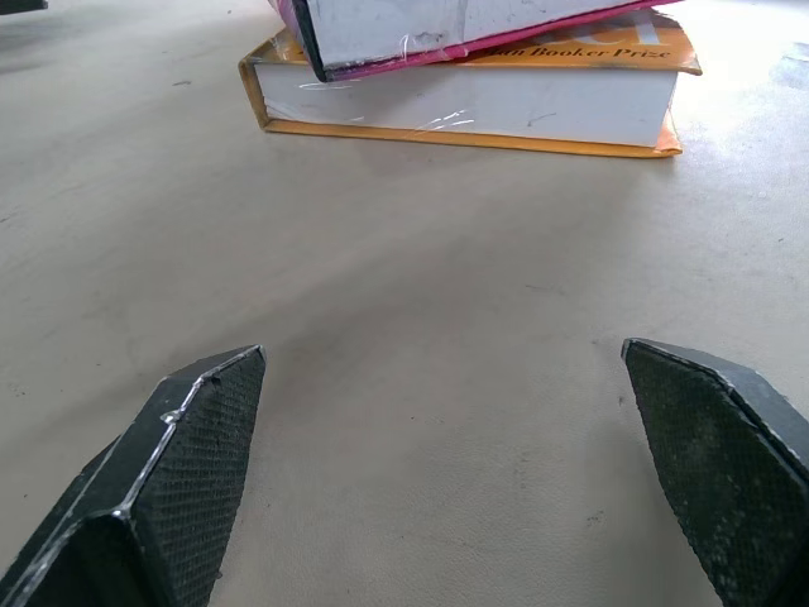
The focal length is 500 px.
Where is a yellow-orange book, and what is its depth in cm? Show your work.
Position in the image: (588, 89)
Opposite edges: (244, 84), (674, 84)
Size in pixels = 674 - 244 = 430 px
Physical size ~ 15.2 cm
Distance = focal length * physical size / size in pixels = 500 * 15.2 / 430 = 17.7 cm
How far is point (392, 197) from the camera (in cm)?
16.7
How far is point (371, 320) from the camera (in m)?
0.126
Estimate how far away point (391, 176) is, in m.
0.178
